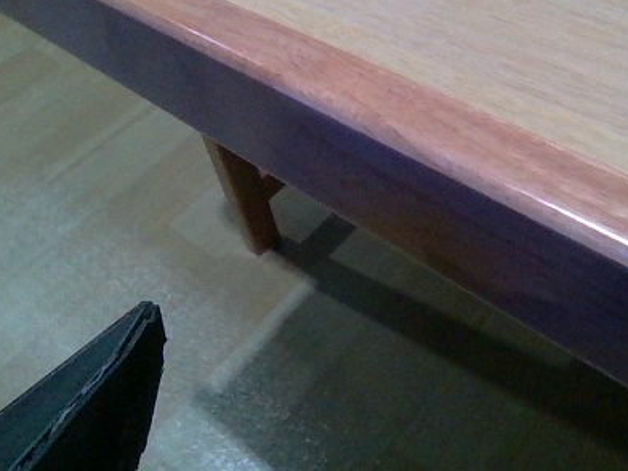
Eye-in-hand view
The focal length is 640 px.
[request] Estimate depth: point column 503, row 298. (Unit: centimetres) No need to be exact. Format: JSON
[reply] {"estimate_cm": 16}
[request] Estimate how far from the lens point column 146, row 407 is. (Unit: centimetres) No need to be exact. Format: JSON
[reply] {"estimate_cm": 10}
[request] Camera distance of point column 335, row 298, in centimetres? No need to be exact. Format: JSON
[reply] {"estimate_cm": 99}
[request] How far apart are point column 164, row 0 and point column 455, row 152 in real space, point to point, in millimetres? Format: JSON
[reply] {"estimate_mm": 108}
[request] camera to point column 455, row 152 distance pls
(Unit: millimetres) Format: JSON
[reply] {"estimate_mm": 139}
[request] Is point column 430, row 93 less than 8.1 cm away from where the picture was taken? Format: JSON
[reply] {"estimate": false}
